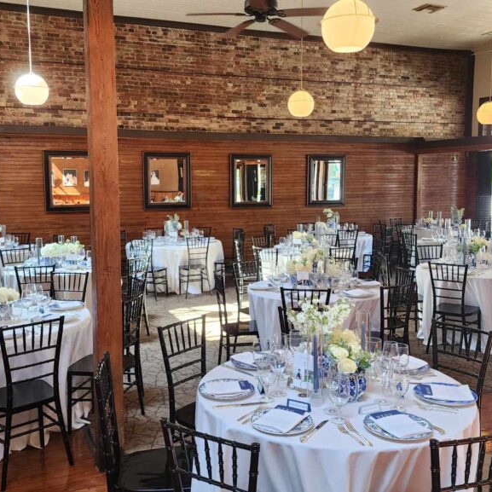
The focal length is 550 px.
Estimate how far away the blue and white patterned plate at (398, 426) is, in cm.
251.6
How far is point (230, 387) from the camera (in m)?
2.950
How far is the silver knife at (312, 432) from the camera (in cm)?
246.9
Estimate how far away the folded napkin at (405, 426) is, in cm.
252.1
